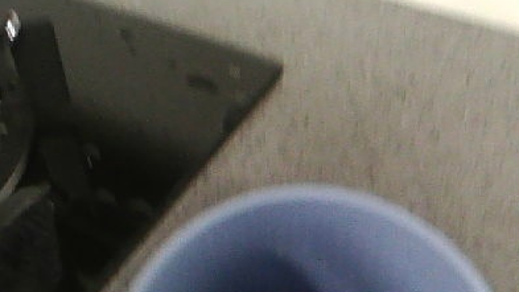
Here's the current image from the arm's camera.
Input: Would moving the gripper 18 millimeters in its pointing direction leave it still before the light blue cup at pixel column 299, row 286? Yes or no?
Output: yes
